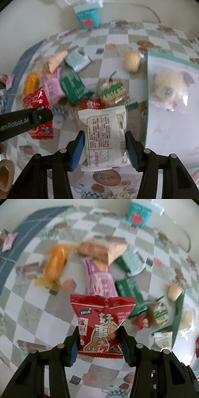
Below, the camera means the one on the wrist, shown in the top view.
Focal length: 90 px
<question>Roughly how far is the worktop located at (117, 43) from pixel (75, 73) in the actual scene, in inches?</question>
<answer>6.1 in</answer>
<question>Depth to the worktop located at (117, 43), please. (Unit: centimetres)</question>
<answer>23.8 cm</answer>
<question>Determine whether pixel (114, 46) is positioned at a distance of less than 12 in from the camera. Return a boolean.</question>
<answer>True</answer>
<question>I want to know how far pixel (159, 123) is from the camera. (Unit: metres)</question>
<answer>0.139 m</answer>
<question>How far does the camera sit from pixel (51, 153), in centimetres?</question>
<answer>16.9 cm</answer>
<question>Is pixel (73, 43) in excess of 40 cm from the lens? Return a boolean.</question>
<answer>False</answer>
